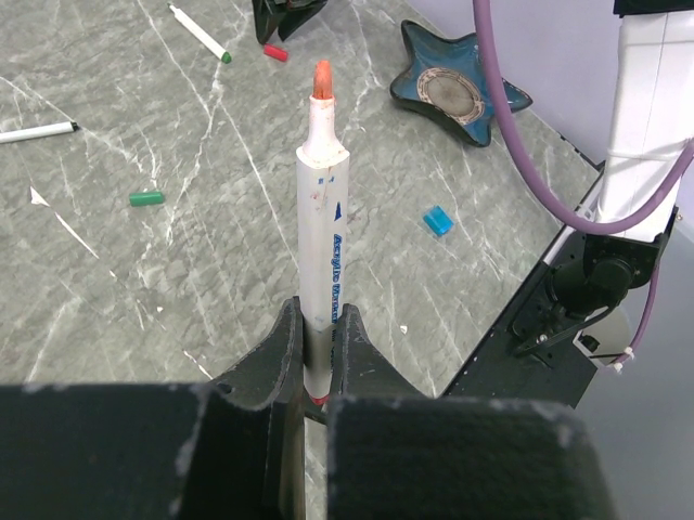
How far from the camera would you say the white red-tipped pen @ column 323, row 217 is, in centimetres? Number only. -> 10.1
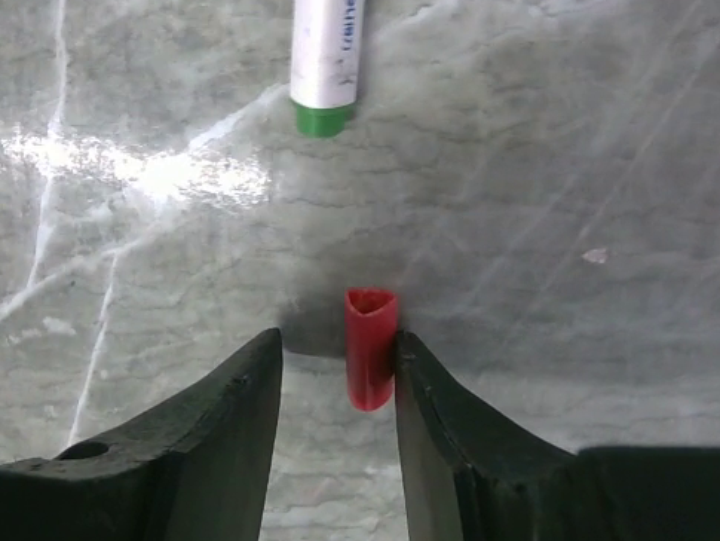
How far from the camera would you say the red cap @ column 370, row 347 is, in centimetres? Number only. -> 14.5
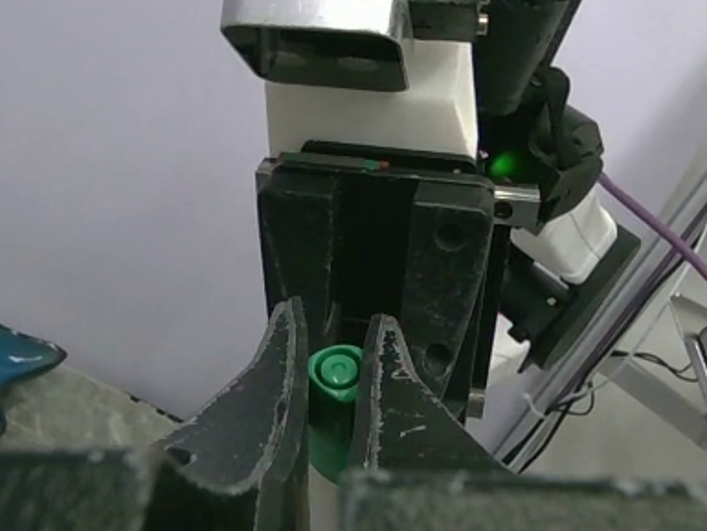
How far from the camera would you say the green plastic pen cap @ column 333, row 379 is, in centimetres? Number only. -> 10.9
